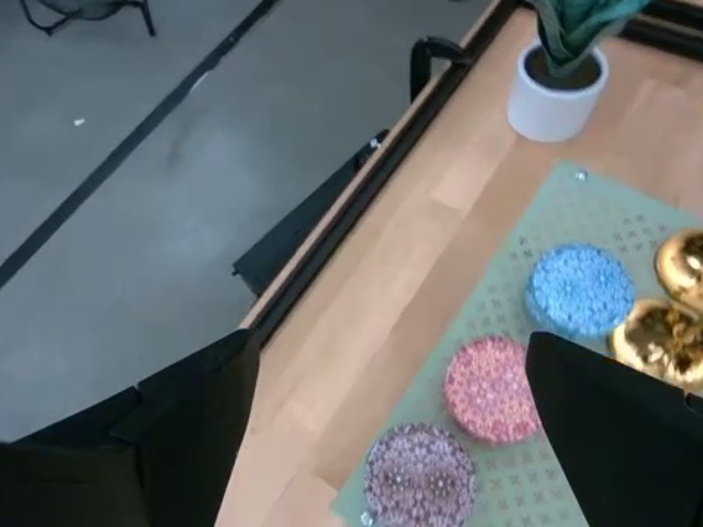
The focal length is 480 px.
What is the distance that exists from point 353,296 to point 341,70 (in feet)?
5.199

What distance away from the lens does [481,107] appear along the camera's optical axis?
604 millimetres

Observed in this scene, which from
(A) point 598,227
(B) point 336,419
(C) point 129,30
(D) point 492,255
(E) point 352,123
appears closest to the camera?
(A) point 598,227

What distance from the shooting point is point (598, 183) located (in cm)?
38.9

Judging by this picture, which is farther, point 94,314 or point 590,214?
point 94,314

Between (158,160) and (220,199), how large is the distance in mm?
320

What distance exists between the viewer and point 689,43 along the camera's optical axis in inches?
23.79

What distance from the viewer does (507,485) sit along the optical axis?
11.61 inches

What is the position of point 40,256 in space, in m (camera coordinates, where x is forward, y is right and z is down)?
(1.603, -1.069, -0.023)

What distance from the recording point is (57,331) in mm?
1474

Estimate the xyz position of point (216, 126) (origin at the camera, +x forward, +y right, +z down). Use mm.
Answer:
(1802, -517, -522)

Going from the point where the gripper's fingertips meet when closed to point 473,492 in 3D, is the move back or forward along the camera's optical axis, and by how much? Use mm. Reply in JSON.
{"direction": "forward", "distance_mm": 150}

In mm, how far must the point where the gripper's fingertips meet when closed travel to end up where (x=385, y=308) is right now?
391

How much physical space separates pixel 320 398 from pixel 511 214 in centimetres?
29.3

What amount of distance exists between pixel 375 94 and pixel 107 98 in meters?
1.093

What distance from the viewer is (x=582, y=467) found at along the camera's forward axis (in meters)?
0.085

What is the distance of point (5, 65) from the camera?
2.061 meters

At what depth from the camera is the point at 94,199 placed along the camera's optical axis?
169.4cm

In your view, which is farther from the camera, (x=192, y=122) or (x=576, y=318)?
(x=192, y=122)

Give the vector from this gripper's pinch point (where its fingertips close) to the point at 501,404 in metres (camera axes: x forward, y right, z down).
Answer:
(0.166, 0.078, 0.062)

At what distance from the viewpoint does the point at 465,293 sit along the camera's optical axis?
0.500m

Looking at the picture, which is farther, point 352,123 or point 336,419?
point 352,123

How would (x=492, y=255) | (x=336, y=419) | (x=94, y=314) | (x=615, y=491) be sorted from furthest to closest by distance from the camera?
1. (x=94, y=314)
2. (x=492, y=255)
3. (x=336, y=419)
4. (x=615, y=491)

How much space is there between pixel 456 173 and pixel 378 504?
1.325 feet

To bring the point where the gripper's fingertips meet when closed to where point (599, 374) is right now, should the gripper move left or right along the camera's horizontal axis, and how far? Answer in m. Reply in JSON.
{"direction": "right", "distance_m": 0.034}

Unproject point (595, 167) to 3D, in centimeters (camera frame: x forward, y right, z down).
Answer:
(55.4, 28.4, -11.2)

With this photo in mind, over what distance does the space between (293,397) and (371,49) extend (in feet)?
5.794
